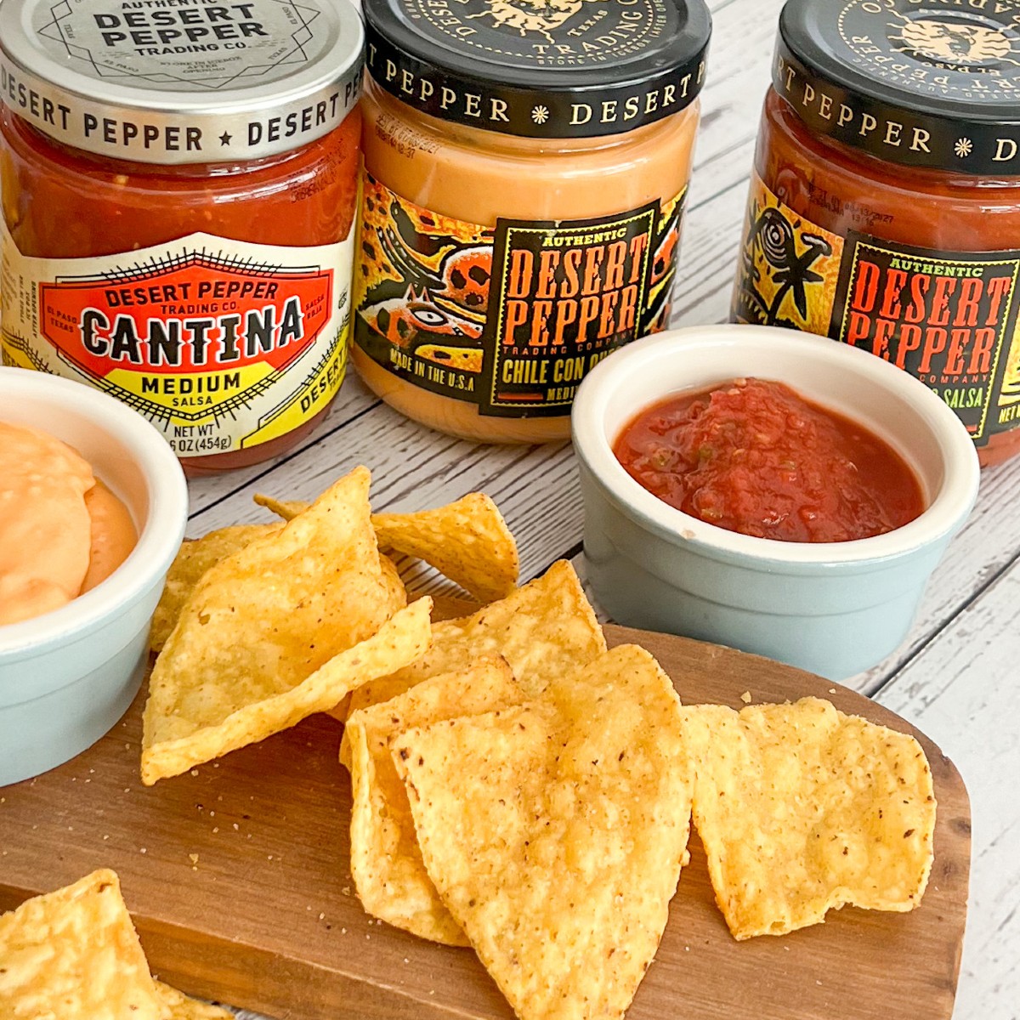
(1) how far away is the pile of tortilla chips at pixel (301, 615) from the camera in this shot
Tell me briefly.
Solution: I'd estimate 54.9 cm.
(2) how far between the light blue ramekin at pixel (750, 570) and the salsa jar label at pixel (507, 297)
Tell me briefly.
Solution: It comes to 10.2 cm.
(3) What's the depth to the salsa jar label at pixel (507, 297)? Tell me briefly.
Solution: 62.1 cm or so.
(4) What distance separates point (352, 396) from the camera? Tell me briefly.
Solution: I'd estimate 68.4 cm.
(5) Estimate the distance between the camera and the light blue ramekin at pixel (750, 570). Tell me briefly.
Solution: It's 56.5 cm away.
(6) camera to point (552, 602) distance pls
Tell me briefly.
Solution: Maybe 56.5 cm.
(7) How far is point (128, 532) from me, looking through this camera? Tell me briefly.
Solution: About 54.0 cm.
